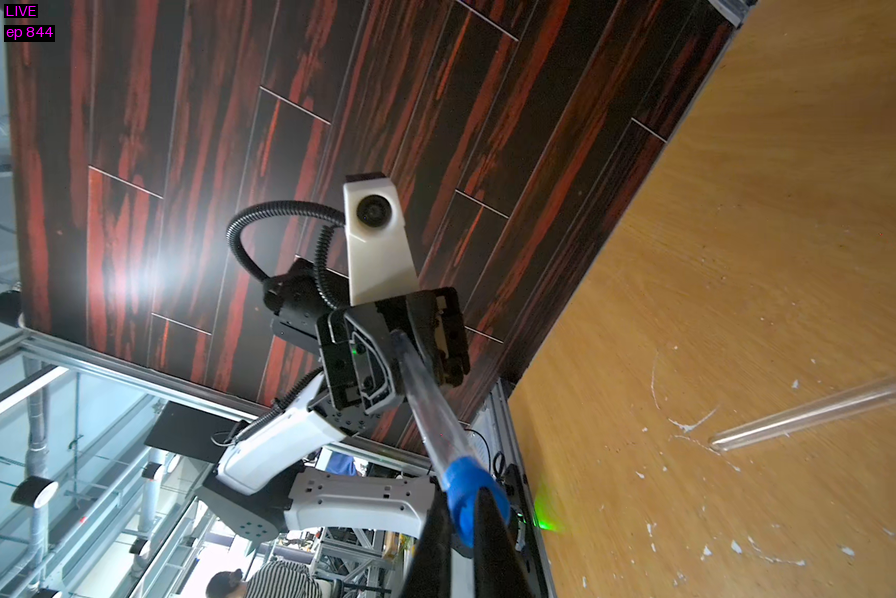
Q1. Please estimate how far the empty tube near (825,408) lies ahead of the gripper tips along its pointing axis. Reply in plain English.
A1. Roughly 14.1 centimeters ahead of the tips.

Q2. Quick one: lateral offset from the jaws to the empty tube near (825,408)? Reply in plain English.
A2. 27.3 centimeters to the right, approximately.

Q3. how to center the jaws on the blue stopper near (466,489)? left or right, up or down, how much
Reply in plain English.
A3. Correction is 0.3 centimeters to the right and 0.0 centimeters up.

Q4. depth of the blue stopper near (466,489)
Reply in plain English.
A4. Depth: 10.0 centimeters.

